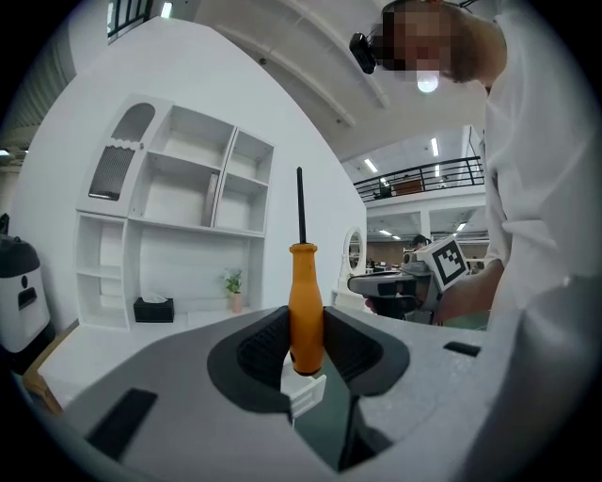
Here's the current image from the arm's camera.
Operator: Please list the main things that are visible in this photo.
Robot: The photo shows an orange-handled screwdriver between gripper jaws, a white shelving unit, a black tissue box, a potted plant, a person in a white top, and a cube with a black-and-white marker.
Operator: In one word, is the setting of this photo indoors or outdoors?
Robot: Indoors
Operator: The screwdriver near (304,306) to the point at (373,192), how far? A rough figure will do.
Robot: Around 5479 millimeters
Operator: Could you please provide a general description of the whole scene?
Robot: A gripper with dark jaws holds a screwdriver with an orange handle upright in the centre of a wide-angle view. Behind it, a white desk with largely empty shelves stands against a white wall, with a tissue box and a small plant on it. On the right, a person in a white top, whose face is blurred, is beside a device bearing a black-and-white marker, and an upper level with a railing is visible in the background.
